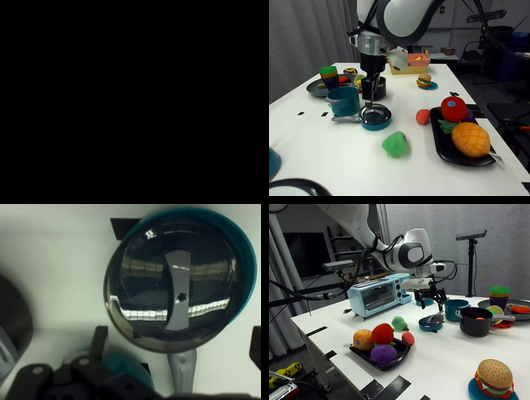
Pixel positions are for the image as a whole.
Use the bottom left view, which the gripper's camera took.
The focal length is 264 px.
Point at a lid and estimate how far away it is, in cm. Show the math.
Pixel: (144, 286)
Edges: (103, 293), (256, 266)
Apparent size = √((256 - 103)² + (293 - 266)²) = 155 px
Real size ≈ 11.7 cm
Depth = focal length · real size / apparent size = 264 · 11.7 / 155 = 19.9 cm
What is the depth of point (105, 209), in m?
0.21
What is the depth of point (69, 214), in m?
0.21
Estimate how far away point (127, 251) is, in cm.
19.9
